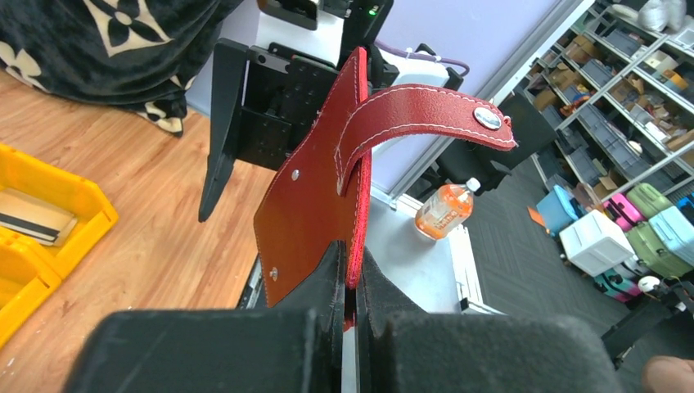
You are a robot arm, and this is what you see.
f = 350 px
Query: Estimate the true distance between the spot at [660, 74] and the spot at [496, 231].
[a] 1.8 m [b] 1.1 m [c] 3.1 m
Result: [c] 3.1 m
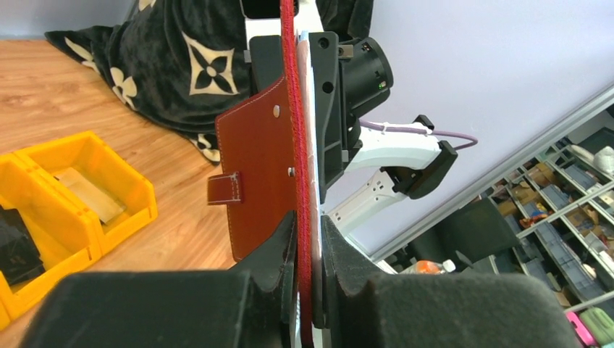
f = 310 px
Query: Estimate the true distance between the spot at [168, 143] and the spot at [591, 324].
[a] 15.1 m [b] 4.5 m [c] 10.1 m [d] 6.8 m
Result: [b] 4.5 m
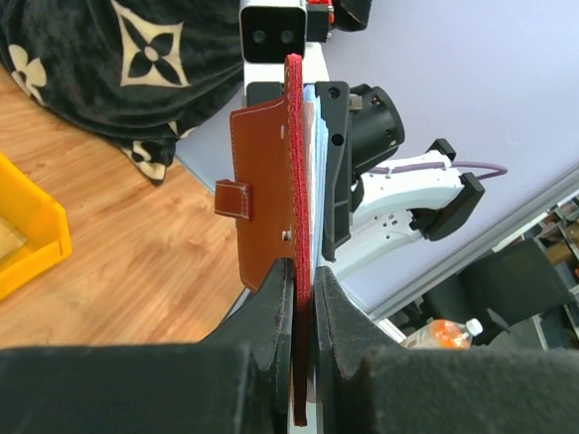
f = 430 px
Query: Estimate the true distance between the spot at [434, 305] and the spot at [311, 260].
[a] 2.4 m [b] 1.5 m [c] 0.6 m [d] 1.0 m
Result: [a] 2.4 m
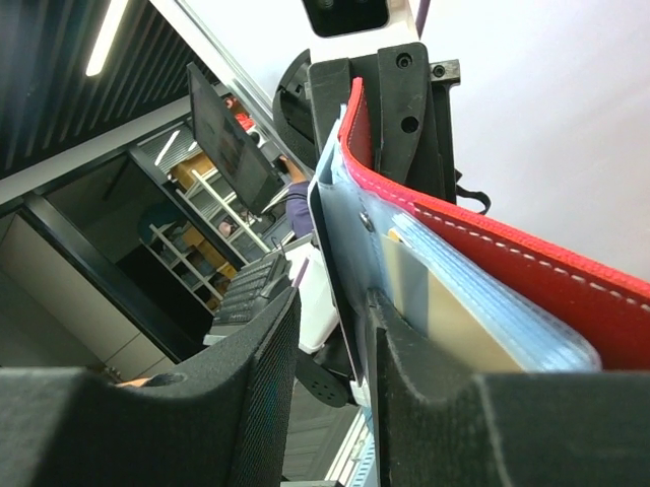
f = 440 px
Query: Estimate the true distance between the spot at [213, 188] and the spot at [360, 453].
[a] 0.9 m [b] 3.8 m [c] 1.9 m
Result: [b] 3.8 m
